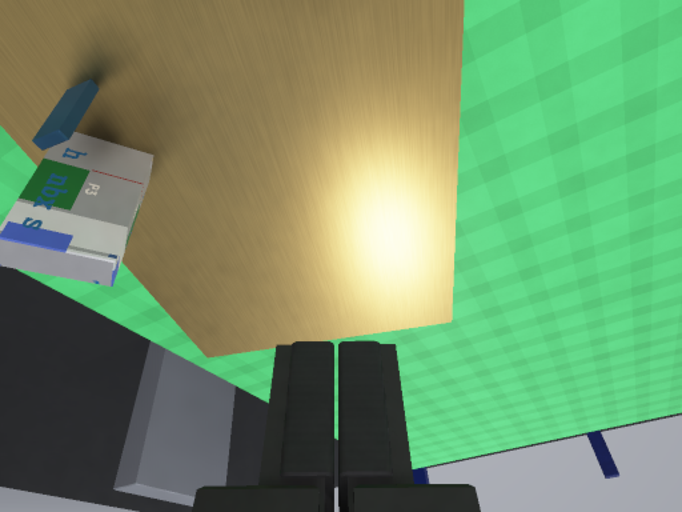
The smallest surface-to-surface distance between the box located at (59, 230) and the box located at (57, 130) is 2.4 cm.
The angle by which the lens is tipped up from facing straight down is 49 degrees.
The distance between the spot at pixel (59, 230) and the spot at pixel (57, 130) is 5.0 cm.
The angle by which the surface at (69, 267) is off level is 0 degrees.
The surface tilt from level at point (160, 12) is 0 degrees.
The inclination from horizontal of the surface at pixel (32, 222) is 90 degrees.
